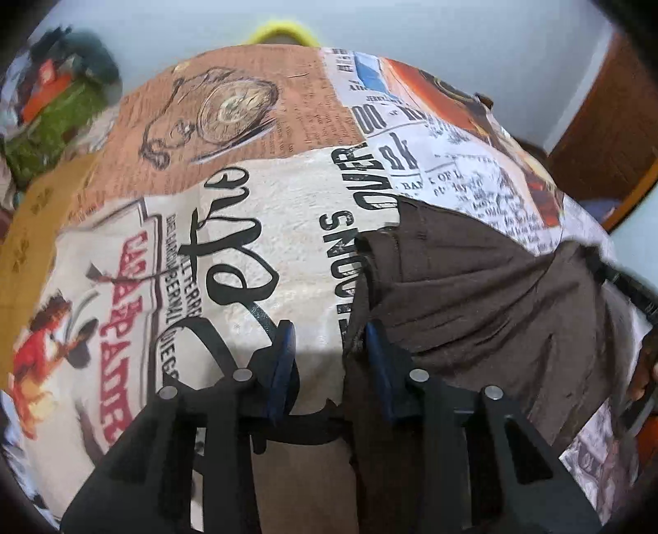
**Question:** how much further is the newspaper-print bedspread at x=288, y=229 than the dark brown garment at x=473, y=287 from the cam
No need to be exact. Don't use digits.
**Answer:** forty-six millimetres

**Question:** which one closer to camera, pixel x=146, y=293 or pixel x=293, y=416?
**Answer:** pixel x=293, y=416

**Question:** Quick one: depth of pixel x=536, y=222? No need to be exact. Don't use digits.
**Answer:** one hundred seventy-five millimetres

**Question:** What is the direct line distance between the dark brown garment at x=473, y=287 and the newspaper-print bedspread at x=288, y=229? No need to be exact. Don't use digits.
**Answer:** one hundred twenty-nine millimetres

**Question:** Pixel x=311, y=376 is how far from the camera? No need to be exact. Don't use digits.
**Answer:** one hundred nineteen millimetres

**Question:** Would you say pixel x=471, y=166 or pixel x=390, y=119 is farther from the camera?
**Answer:** pixel x=390, y=119

**Question:** Pixel x=471, y=166 to pixel x=370, y=254, how far? No need to be exact. Don't use digits.
**Answer:** one hundred sixty millimetres

**Question:** Quick check: how far is pixel x=390, y=119 from pixel x=536, y=222? No need to be exact. Don't use digits.
**Answer:** two hundred one millimetres

